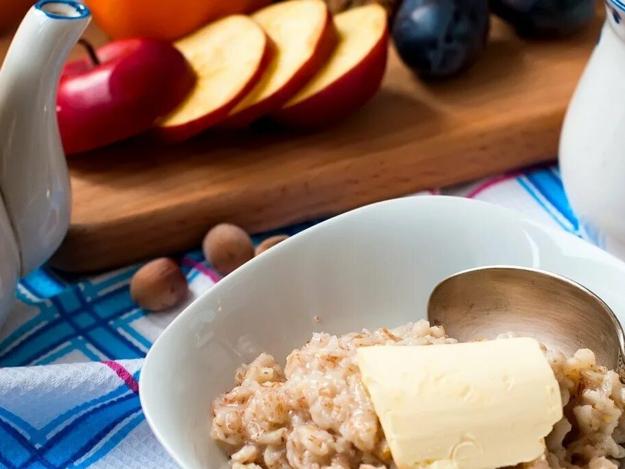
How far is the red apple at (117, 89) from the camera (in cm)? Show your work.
Edges: (57, 112), (190, 66)
Physical size ≈ 4.5 cm
Size in the image = sqrt((190 - 57)^2 + (112 - 66)^2) = 141 px
Focal length ≈ 2410 px
Depth = focal length * physical size / size in the image = 2410 * 4.5 / 141 = 76.9 cm
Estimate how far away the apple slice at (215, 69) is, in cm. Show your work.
Edges: (253, 20), (155, 129)
Physical size ≈ 4.8 cm
Size in the image = sqrt((253 - 155)^2 + (129 - 20)^2) = 147 px
Depth = focal length * physical size / size in the image = 2410 * 4.8 / 147 = 78.7 cm
